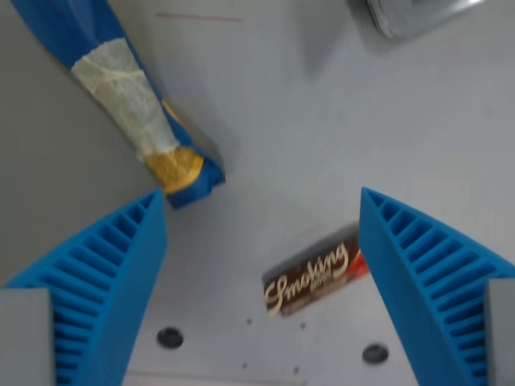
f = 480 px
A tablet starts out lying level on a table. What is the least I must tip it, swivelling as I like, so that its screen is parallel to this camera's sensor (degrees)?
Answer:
around 21 degrees
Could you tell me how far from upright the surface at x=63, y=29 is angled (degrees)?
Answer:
around 69 degrees
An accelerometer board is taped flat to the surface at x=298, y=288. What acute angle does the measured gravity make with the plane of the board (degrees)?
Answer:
around 37 degrees
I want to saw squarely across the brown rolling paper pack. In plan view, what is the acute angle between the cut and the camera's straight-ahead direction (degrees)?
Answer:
around 33 degrees
